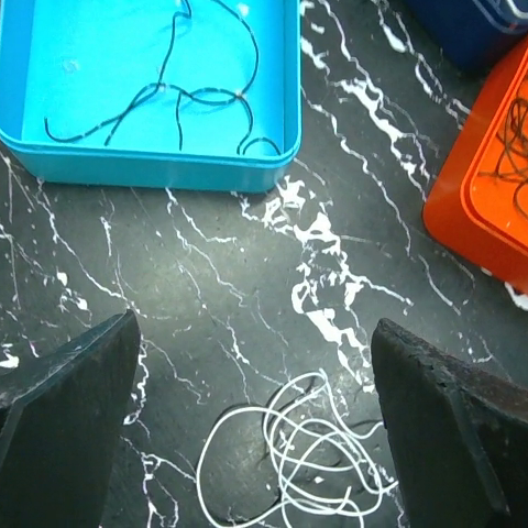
If you covered the half of the photo that doesn't show the part of the teal rounded-corner plastic tray located at (x=80, y=52), which half would stay visible, right or left? -> Left
Sharing only one half of the picture, left or right, which half would mostly show the teal rounded-corner plastic tray located at (x=80, y=52)? -> Left
